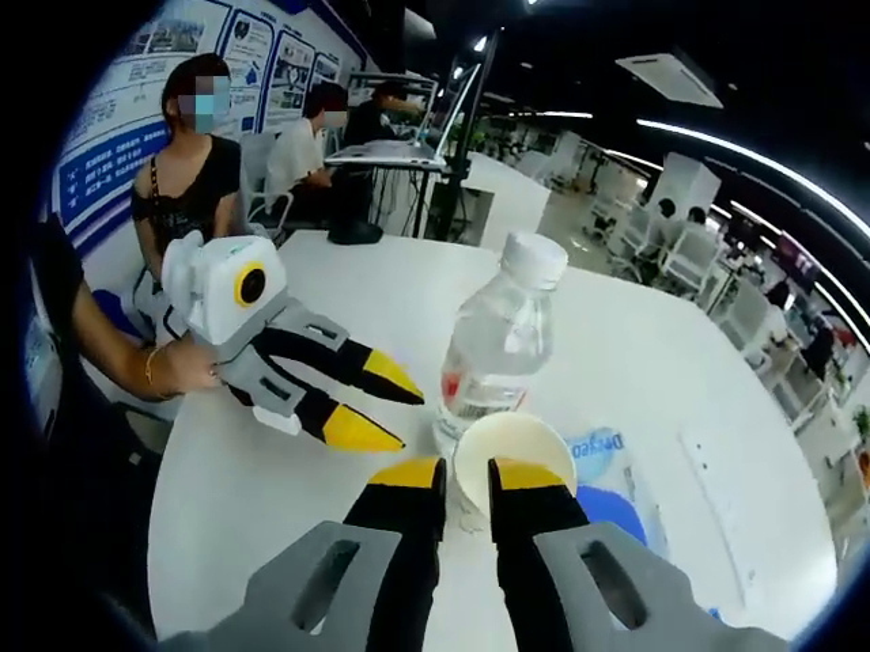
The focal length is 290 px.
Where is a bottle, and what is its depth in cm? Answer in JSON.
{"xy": [503, 332], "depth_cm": 15.1}
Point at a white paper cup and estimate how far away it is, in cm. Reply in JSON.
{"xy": [514, 435], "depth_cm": 16.3}
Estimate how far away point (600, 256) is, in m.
3.322
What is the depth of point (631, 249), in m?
2.844
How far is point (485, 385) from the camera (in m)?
0.161
